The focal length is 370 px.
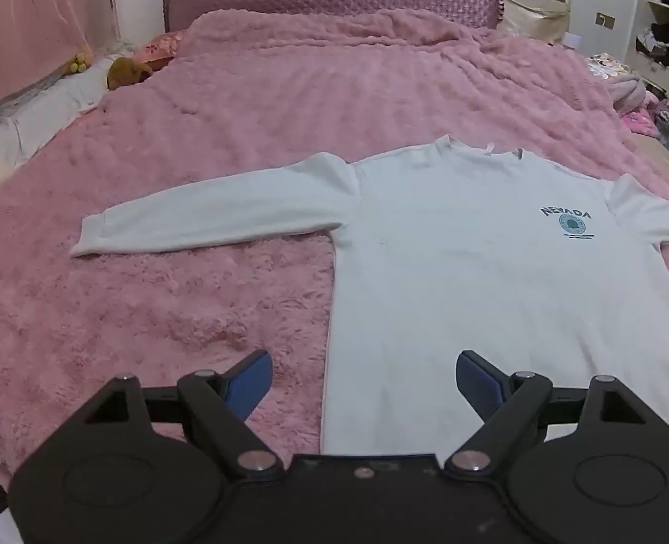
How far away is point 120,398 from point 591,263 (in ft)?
1.771

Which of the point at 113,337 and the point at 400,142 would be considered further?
the point at 400,142

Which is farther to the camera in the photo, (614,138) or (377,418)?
(614,138)

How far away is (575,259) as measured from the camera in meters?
0.433

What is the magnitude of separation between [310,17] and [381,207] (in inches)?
58.39

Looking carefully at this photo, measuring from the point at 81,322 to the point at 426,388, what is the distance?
42.5 cm

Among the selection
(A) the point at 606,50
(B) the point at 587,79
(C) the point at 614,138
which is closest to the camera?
(C) the point at 614,138

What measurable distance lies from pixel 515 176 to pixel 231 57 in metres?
1.230

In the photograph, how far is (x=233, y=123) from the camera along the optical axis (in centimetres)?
76.9

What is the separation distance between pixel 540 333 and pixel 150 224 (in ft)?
1.840

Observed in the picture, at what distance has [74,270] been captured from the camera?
459 millimetres

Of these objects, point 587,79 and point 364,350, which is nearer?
point 364,350

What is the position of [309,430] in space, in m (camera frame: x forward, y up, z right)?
(0.314, -0.143, -0.025)

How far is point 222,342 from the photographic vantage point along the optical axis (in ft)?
1.239

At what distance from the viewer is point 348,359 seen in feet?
1.195

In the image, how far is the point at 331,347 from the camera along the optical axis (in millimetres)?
374

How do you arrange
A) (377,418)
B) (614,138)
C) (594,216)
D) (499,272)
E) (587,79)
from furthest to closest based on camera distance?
(587,79) → (614,138) → (594,216) → (499,272) → (377,418)

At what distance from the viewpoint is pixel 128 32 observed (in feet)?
4.563

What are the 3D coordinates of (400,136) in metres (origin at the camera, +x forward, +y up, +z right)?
(0.693, 0.271, 0.129)

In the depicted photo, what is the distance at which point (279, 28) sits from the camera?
4.706 feet

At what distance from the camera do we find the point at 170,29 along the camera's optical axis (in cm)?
172.8

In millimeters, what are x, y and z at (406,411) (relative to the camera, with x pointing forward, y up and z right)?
(321, -130, 65)

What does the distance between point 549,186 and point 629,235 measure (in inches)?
6.64
